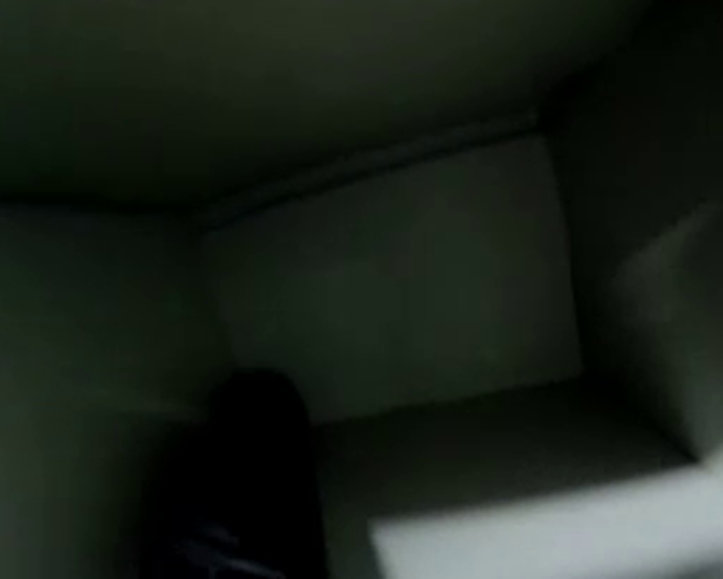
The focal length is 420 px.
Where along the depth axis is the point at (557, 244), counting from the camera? ~35.9 cm
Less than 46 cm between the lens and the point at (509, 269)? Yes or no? Yes
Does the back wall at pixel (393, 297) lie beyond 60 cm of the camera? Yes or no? No
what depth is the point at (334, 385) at ~36.3 cm
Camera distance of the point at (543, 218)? ~35.9 cm
